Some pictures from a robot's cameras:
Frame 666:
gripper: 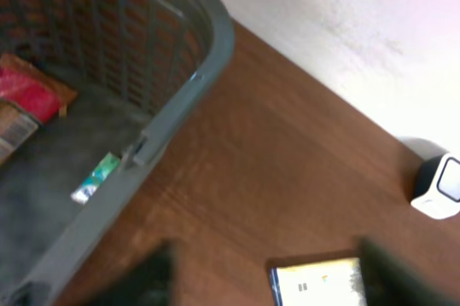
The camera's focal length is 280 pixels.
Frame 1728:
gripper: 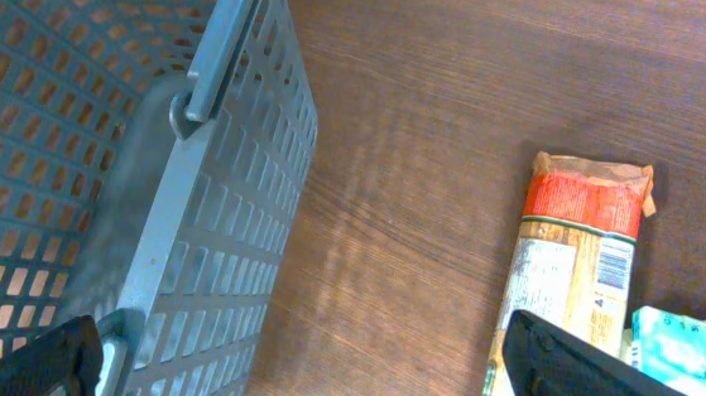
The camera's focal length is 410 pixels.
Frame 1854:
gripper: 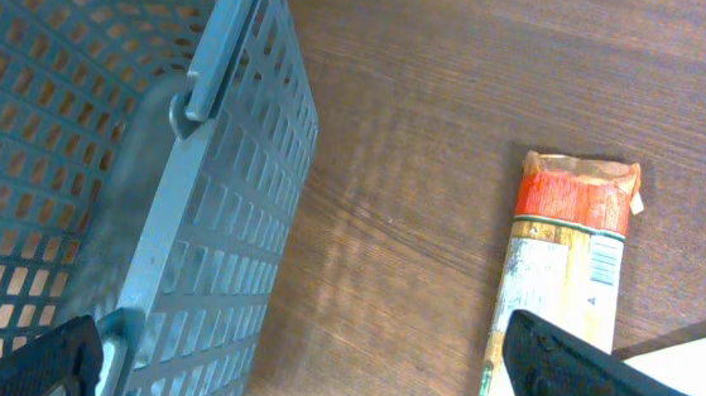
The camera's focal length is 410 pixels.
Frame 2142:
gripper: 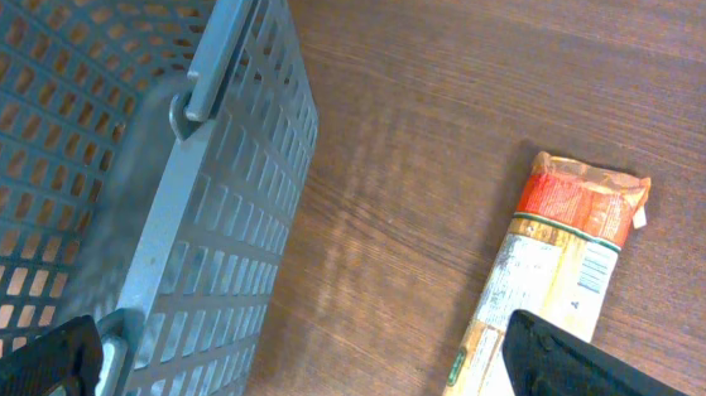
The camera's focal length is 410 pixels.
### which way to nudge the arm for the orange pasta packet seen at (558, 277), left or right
right

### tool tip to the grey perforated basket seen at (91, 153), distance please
~43.0 centimetres

